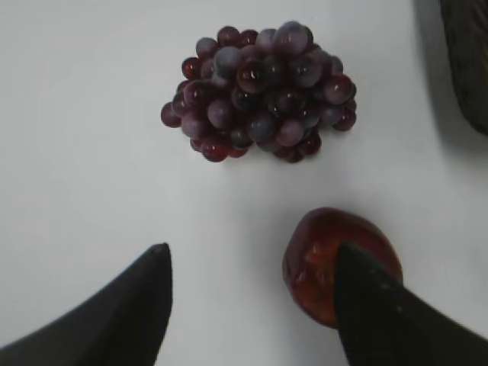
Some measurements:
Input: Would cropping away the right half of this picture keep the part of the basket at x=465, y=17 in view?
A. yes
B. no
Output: B
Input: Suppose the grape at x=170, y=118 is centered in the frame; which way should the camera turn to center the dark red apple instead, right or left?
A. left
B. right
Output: B
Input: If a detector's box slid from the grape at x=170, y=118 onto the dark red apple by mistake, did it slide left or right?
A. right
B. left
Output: A
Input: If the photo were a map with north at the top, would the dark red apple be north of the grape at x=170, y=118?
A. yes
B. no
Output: B
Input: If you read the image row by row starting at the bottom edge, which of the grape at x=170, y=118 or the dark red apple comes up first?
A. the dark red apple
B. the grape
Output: A
